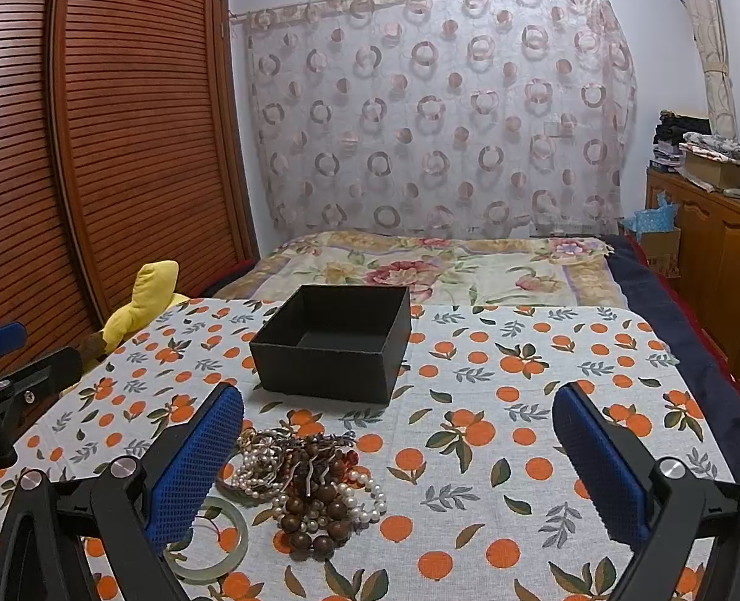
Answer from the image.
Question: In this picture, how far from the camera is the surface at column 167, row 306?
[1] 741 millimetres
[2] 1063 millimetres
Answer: [1]

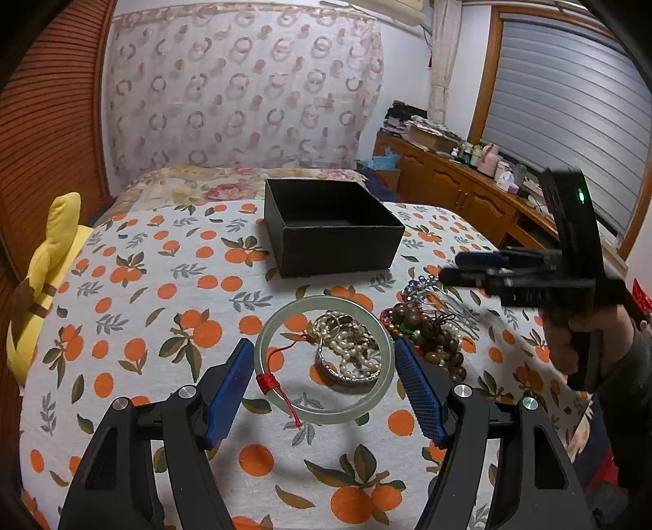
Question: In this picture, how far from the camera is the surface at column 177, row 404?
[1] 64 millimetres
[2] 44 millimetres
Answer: [1]

